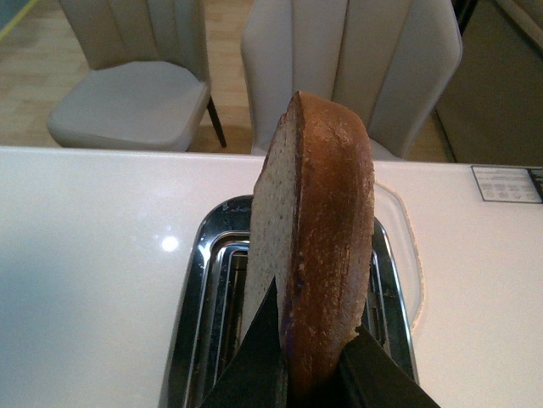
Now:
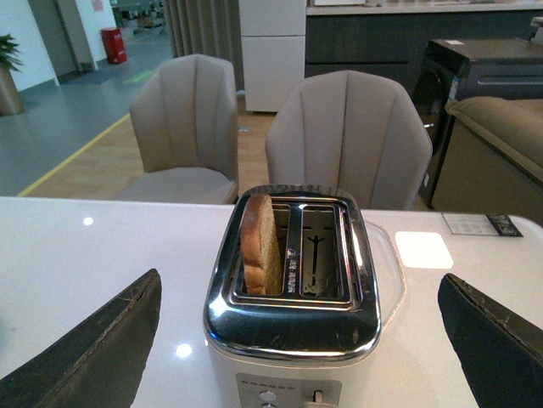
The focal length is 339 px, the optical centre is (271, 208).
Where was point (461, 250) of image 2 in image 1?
[494, 228]
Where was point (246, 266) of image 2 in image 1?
out of view
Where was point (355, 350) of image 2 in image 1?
out of view
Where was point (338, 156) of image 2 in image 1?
[336, 59]
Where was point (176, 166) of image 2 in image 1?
[129, 60]
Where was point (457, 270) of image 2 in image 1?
[488, 260]
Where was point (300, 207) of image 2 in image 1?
hidden
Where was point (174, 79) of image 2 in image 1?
out of view
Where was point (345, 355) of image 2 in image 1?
out of view
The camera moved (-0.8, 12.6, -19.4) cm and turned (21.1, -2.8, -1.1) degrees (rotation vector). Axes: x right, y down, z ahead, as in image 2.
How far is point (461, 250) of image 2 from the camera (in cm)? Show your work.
Match in image 1: (494, 228)
Lens distortion: small
Without the rotation = (494, 228) rotated by (-21.1, 2.8, 1.1) degrees = (541, 371)
Parallax in y = 371 - 250 = 121 px
Pixels from centre = 371 - 208 = 163 px
Depth = (focal length * move down - pixels from centre * move ahead) / parallax = (339 * 12.6 - 163 * (-19.4)) / 121 = (4271.4 - (-3162.2)) / 121 = 7433.6 / 121 = 61.4 cm
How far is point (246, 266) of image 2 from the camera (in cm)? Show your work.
Match in image 1: out of view, so can't triangulate
Depth: about 31.2 cm
